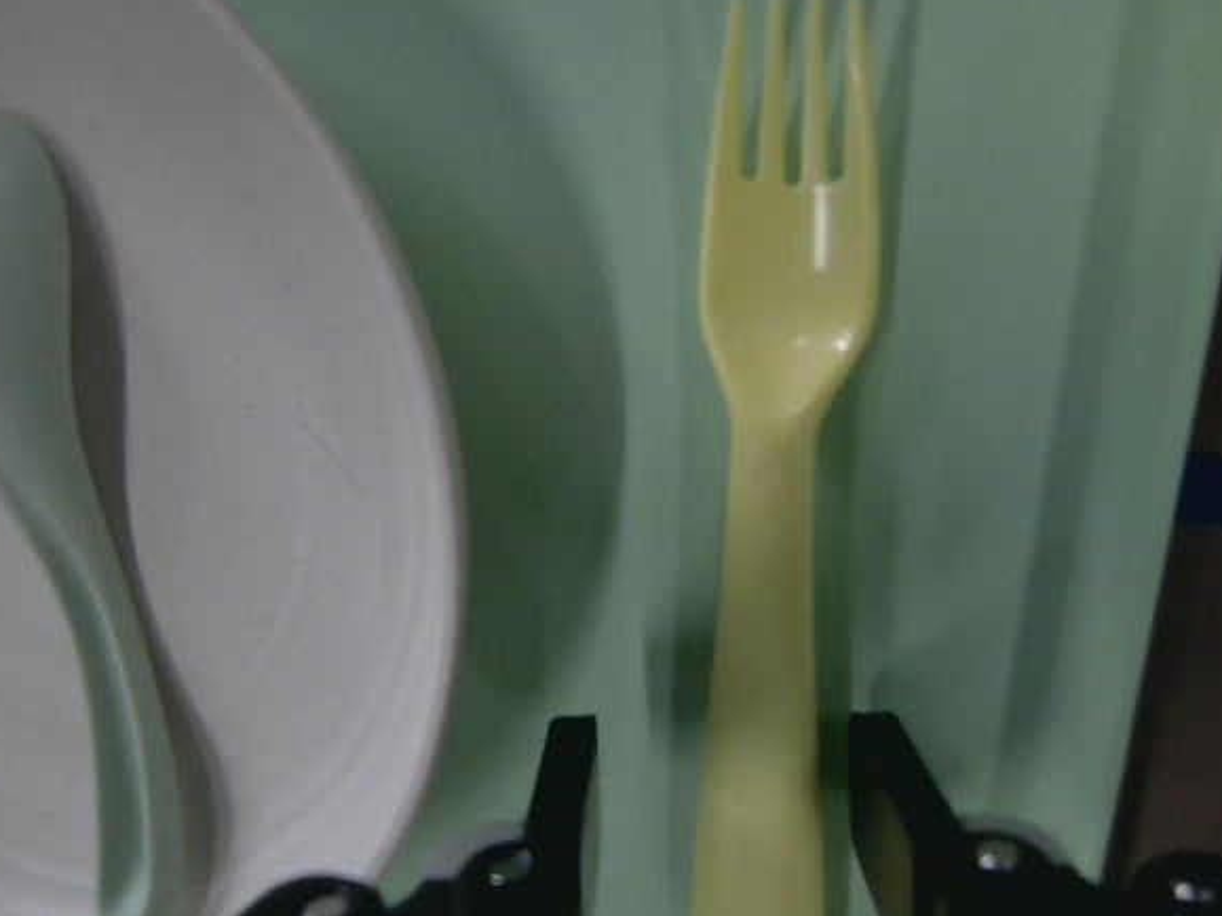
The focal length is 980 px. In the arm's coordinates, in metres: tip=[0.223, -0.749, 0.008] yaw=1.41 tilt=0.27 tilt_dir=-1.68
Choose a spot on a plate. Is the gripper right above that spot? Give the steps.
Plate: at (262, 406)
Where the gripper would land: (723, 773)
Error right in the image ≈ -0.078 m
Error up in the image ≈ 0.060 m
Image right, in the arm's axes = (cos(yaw), sin(yaw)) = (cos(1.41), sin(1.41)) = (0.160, 0.987)
Image up, in the arm's axes = (-sin(yaw), cos(yaw)) = (-0.987, 0.160)
Move = error right * image right + error up * image up = -0.078 * (0.160, 0.987) + 0.060 * (-0.987, 0.160) = (-0.072, -0.067) m
New position = tip + move = (0.223, -0.749) + (-0.072, -0.067) = (0.151, -0.816) m
Length of the move = sqrt((-0.072)^2 + (-0.067)^2) = 0.098 m
Lined up (within 0.02 m)? 0.098 >= 0.02, so no
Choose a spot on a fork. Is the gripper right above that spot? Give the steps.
Fork: at (788, 243)
Where the gripper would land: (723, 773)
Error right in the image ≈ 0.013 m
Error up in the image ≈ 0.084 m
Image right, in the arm's axes = (cos(yaw), sin(yaw)) = (cos(1.41), sin(1.41)) = (0.160, 0.987)
Image up, in the arm's axes = (-sin(yaw), cos(yaw)) = (-0.987, 0.160)
Move = error right * image right + error up * image up = 0.013 * (0.160, 0.987) + 0.084 * (-0.987, 0.160) = (-0.081, 0.026) m
New position = tip + move = (0.223, -0.749) + (-0.081, 0.026) = (0.142, -0.723) m
Length of the move = sqrt((-0.081)^2 + 0.026^2) = 0.085 m
Lined up (within 0.02 m)? 0.085 >= 0.02, so no
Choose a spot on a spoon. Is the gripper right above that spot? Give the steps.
Spoon: at (24, 418)
Where the gripper would land: (723, 773)
Error right in the image ≈ -0.118 m
Error up in the image ≈ 0.059 m
Image right, in the arm's axes = (cos(yaw), sin(yaw)) = (cos(1.41), sin(1.41)) = (0.160, 0.987)
Image up, in the arm's axes = (-sin(yaw), cos(yaw)) = (-0.987, 0.160)
Move = error right * image right + error up * image up = -0.118 * (0.160, 0.987) + 0.059 * (-0.987, 0.160) = (-0.077, -0.107) m
New position = tip + move = (0.223, -0.749) + (-0.077, -0.107) = (0.146, -0.856) m
Length of the move = sqrt((-0.077)^2 + (-0.107)^2) = 0.132 m
Lined up (within 0.02 m)? 0.132 >= 0.02, so no
